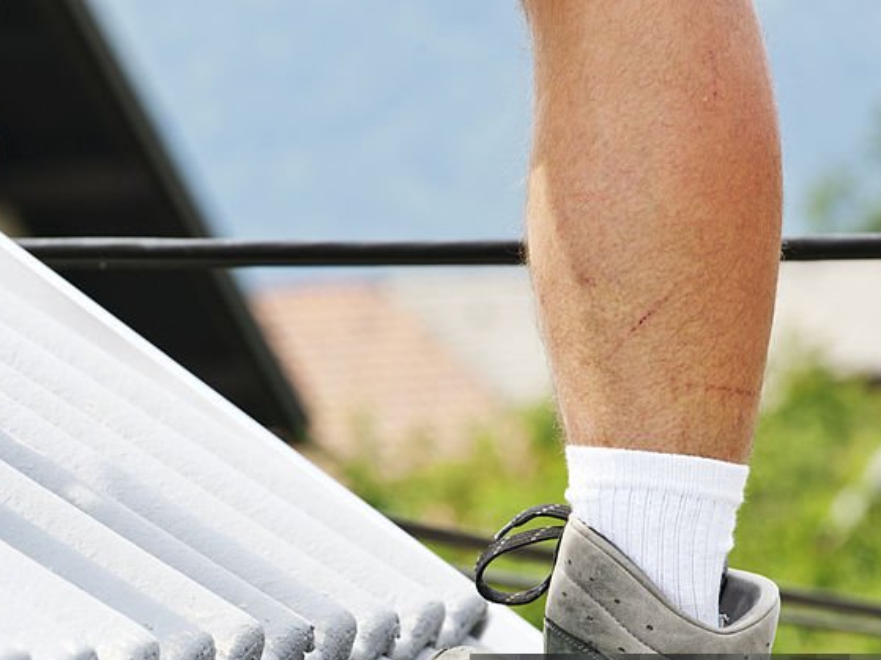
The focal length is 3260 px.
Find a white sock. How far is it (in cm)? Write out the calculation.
Pixel: (662, 517)
Opposite edges: (566, 448), (724, 567)
Apparent size = √((724 − 566)² + (567 − 448)²) = 198 px
True size ≈ 9.4 cm
Depth = focal length × true size ÷ apparent size = 3260 × 9.4 ÷ 198 = 154.8 cm
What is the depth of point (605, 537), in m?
1.54
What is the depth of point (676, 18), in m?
1.54
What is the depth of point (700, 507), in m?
1.54
